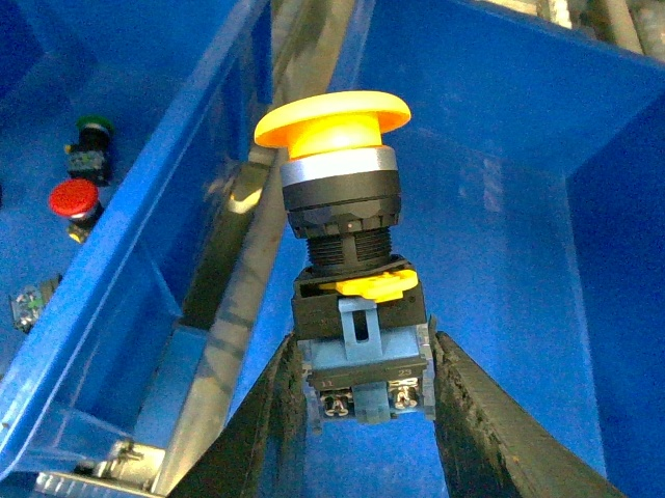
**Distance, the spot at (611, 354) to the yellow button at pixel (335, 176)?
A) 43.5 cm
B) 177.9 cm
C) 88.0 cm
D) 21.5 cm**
A)

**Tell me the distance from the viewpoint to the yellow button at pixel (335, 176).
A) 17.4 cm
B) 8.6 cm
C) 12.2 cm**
B)

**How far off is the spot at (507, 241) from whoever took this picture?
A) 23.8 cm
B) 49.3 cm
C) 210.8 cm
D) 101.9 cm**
B)

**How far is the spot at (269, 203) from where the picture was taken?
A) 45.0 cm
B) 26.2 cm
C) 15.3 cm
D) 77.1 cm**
A)

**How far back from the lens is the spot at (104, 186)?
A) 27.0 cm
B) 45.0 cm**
B)

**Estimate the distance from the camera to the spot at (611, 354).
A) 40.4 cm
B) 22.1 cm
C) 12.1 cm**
A)

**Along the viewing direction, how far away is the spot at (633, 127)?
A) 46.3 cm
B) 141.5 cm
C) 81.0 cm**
A)

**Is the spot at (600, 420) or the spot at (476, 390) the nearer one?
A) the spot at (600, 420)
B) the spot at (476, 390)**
B)

